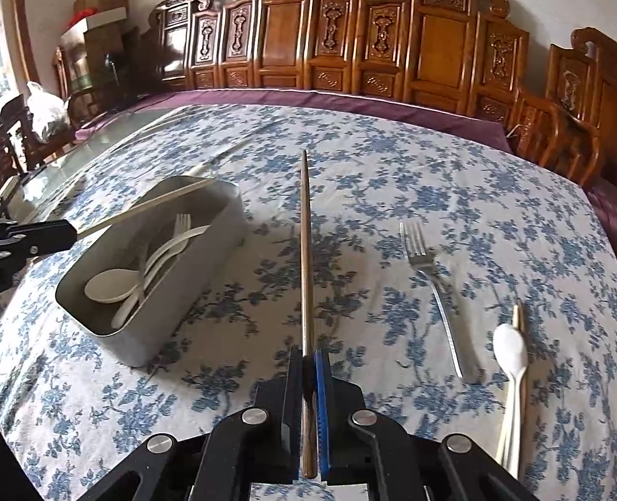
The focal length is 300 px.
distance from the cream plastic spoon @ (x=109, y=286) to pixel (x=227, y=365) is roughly 15.2 cm
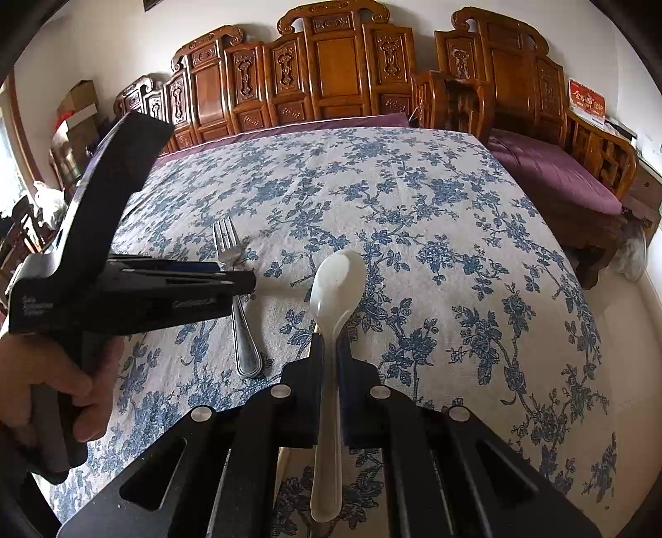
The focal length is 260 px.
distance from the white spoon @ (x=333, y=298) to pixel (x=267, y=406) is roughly 6.8 cm
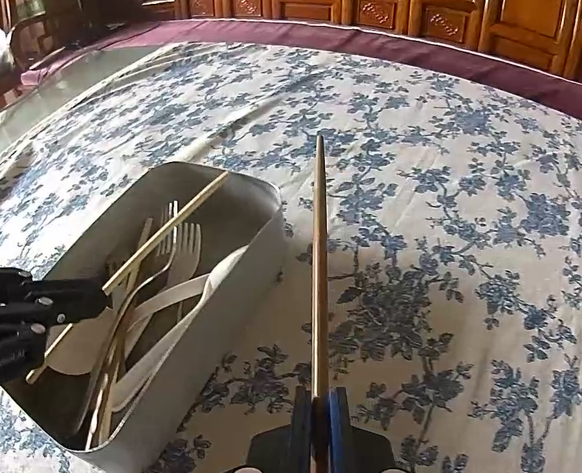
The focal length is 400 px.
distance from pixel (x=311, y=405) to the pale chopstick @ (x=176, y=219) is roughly 19.1 cm
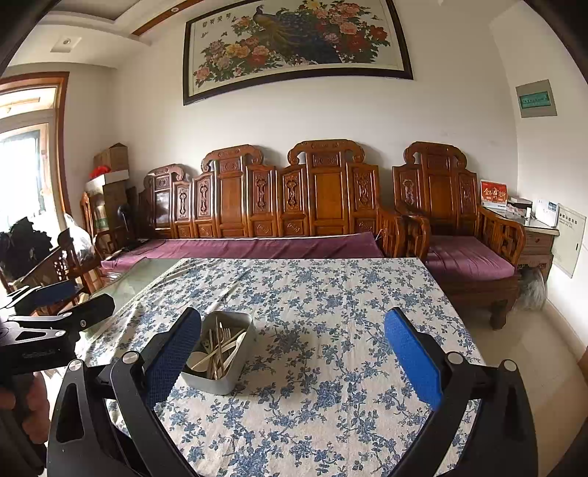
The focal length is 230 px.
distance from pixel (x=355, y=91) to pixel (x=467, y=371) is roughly 169.4 cm
